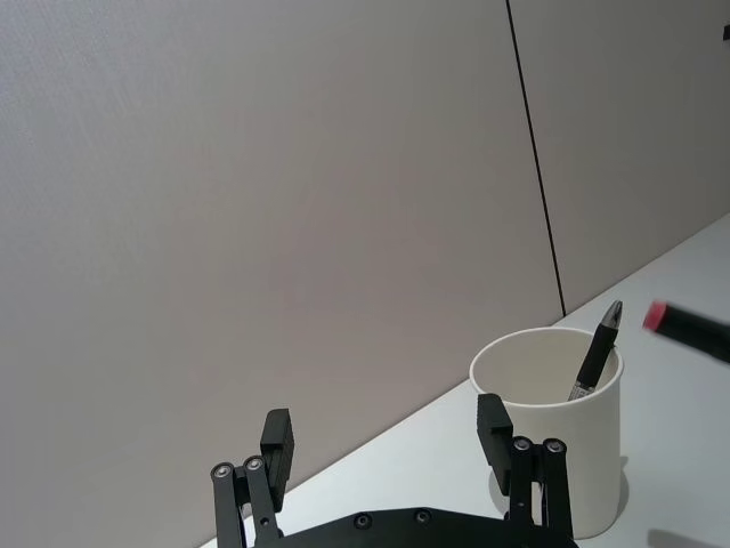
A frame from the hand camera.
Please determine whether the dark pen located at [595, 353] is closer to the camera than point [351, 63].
yes
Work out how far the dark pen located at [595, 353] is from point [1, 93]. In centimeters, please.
roughly 38.1 cm
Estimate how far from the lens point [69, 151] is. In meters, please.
roughly 0.286 m
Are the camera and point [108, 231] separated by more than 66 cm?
no
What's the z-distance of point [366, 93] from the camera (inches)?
roughly 14.8 in
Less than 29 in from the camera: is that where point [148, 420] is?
yes
